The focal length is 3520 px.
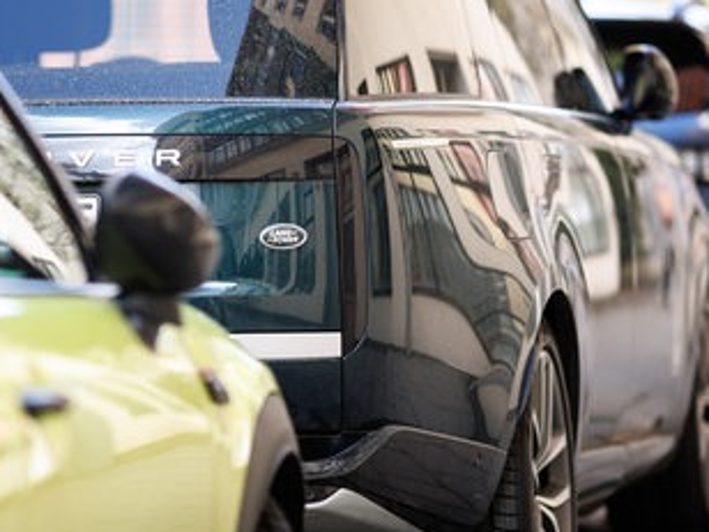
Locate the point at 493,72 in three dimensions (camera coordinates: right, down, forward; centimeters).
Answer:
(33, -46, 846)

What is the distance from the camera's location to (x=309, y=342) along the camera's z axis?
24.4ft

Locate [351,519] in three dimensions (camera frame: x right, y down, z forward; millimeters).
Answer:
(-7, 543, 7549)

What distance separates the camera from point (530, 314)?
8031mm

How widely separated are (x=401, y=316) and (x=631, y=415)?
2.15 metres

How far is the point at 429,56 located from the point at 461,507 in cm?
103

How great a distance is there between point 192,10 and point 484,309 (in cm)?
92

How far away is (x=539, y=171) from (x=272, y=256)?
1.24m

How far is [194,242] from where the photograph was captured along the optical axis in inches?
205

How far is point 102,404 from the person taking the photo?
4.88 metres

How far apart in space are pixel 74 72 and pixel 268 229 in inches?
23.8

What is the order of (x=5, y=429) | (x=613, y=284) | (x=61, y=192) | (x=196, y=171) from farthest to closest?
(x=613, y=284) → (x=196, y=171) → (x=61, y=192) → (x=5, y=429)

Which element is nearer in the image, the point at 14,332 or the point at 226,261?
the point at 14,332

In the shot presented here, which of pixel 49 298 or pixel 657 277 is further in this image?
pixel 657 277

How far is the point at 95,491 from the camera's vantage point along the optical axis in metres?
4.78

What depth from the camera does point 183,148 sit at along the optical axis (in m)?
7.40

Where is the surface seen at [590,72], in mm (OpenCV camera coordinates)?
(649, -532, 9756)

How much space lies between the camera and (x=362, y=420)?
294 inches

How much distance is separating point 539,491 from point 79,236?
10.4ft

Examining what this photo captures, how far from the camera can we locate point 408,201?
750cm

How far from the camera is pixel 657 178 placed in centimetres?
1024

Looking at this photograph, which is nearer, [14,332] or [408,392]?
[14,332]

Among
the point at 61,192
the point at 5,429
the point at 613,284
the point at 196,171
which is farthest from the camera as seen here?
the point at 613,284
